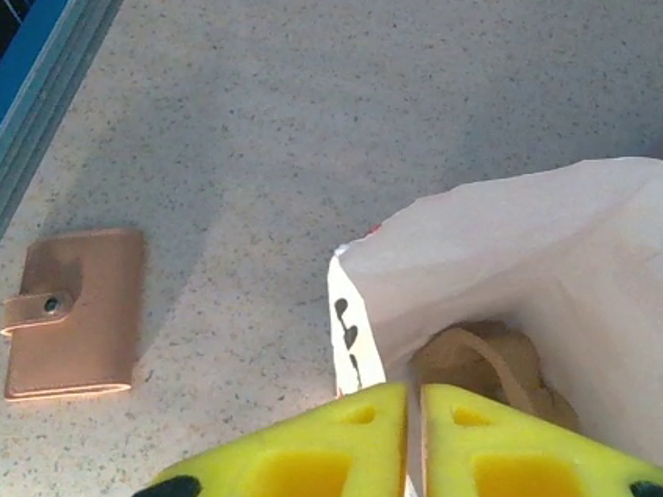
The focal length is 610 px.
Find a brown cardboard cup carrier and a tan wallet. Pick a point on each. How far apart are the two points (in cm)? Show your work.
Brown cardboard cup carrier: at (485, 366), depth ≈ 34.0 cm
Tan wallet: at (74, 311), depth ≈ 38.6 cm
Difference across the image ≈ 25.6 cm
Depth difference = 38.6 - 34.0 = 4.6 cm
Total distance = sqrt(difference across the image^2 + depth difference^2) = sqrt(25.6^2 + 4.6^2) = 26.0 cm
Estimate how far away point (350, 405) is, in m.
0.08
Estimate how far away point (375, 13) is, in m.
0.55
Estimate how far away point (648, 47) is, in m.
0.57
